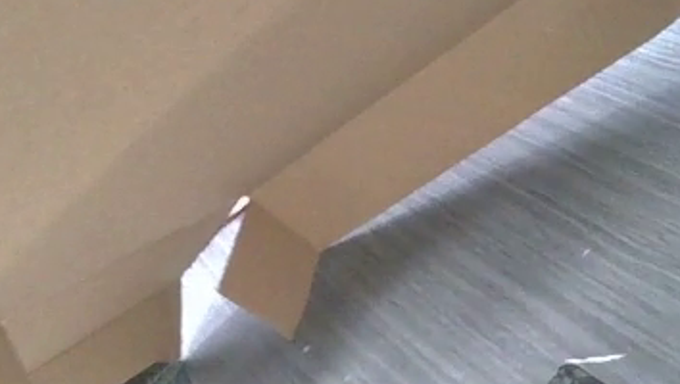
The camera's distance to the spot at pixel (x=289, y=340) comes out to 45cm.
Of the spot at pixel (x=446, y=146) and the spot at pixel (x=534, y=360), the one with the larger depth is the spot at pixel (x=446, y=146).
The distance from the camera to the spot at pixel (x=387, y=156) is 43cm.
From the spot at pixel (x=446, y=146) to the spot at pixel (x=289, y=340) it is 14cm.
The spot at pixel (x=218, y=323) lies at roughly 49cm from the camera.
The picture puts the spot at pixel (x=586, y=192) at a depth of 40cm.
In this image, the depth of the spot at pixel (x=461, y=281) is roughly 41cm.
